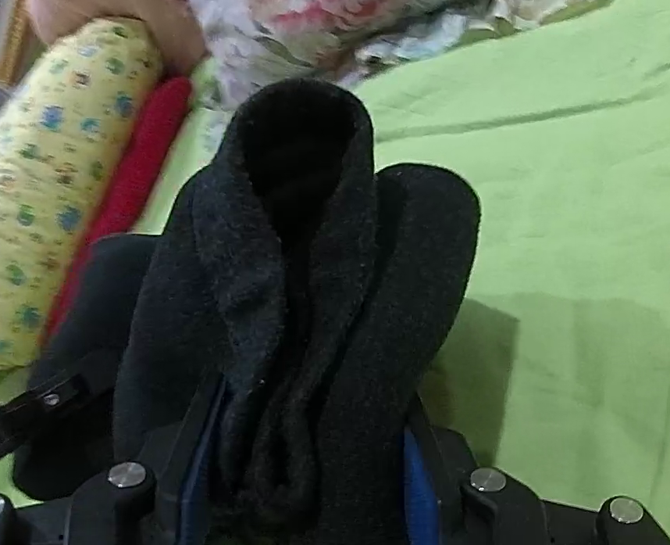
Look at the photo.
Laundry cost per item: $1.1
How much distance separates the camera from the point at (311,295) (cm)?

12 centimeters.

Estimate the distance that separates the spot at (269,331) and the spot at (160,151). In cm, please.

56 centimeters.

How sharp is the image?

Somewhat soft and grainy

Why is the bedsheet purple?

The sheet isn't purple; it's light green.

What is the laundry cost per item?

$1.1

Distance, the spot at (2,48) to the point at (311,295) (cm)?

148 centimeters.

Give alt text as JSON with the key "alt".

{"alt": "Gripper jaws at a folded dark cloth item on a bed"}

